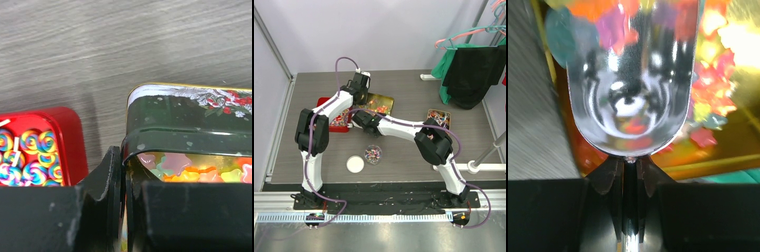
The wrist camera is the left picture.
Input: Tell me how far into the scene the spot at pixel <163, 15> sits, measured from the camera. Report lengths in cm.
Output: The distance from the camera to the spot at pixel <163, 15> is 19.9 cm.
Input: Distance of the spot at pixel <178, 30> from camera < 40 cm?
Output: Yes.
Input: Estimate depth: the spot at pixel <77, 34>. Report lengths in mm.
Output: The spot at pixel <77, 34> has a depth from the camera of 211 mm.
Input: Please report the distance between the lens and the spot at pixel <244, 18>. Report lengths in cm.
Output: Measured from the camera, the spot at pixel <244, 18> is 19.1 cm away.
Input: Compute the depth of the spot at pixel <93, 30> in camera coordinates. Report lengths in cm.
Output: The estimated depth of the spot at pixel <93, 30> from the camera is 20.8 cm.
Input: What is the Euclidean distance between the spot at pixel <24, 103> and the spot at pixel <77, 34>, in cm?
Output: A straight line from the spot at pixel <24, 103> to the spot at pixel <77, 34> would be 9.4 cm long.
